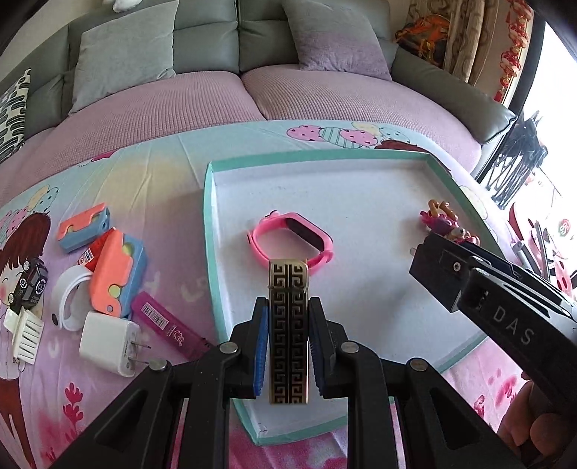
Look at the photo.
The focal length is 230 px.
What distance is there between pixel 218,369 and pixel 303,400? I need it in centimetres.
around 5.9 cm

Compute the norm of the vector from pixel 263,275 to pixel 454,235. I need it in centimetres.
around 18.6 cm

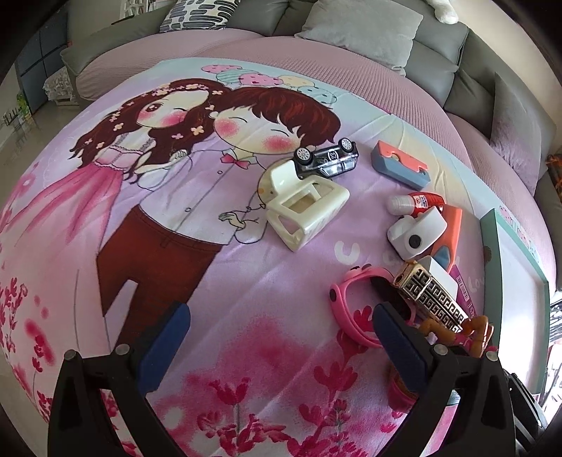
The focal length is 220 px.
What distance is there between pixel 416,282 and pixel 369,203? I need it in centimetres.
around 8.4 cm

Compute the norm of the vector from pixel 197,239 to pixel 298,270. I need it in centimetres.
around 7.0 cm

